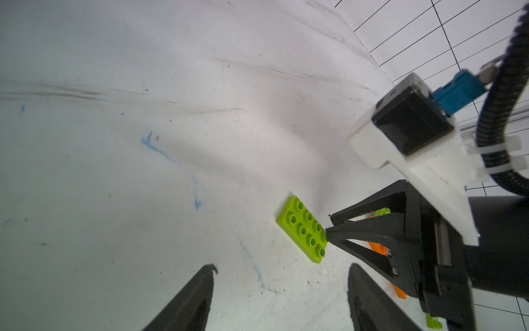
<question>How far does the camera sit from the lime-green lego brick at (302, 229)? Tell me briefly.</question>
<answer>Approximately 186 mm.</answer>
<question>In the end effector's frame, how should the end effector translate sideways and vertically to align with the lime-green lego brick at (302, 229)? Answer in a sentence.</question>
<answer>It's 31 mm right and 50 mm down.</answer>
